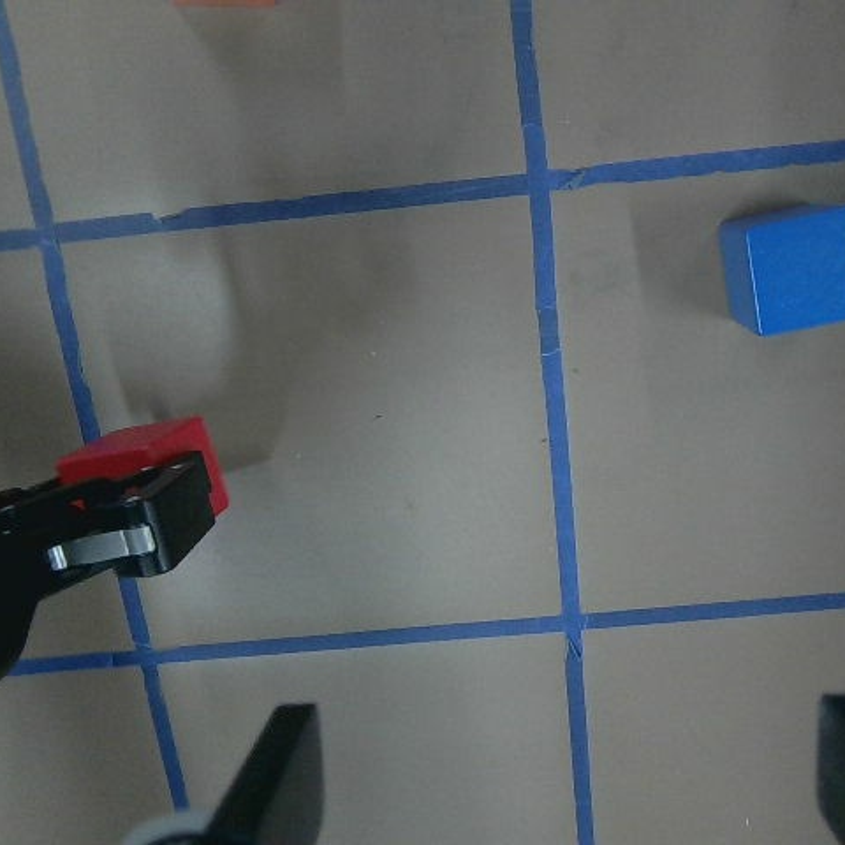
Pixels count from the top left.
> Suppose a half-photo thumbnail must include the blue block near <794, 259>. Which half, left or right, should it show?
Right
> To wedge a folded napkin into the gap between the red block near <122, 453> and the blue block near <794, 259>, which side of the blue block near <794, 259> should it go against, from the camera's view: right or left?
Left
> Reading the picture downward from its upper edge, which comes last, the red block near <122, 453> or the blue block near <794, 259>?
The red block
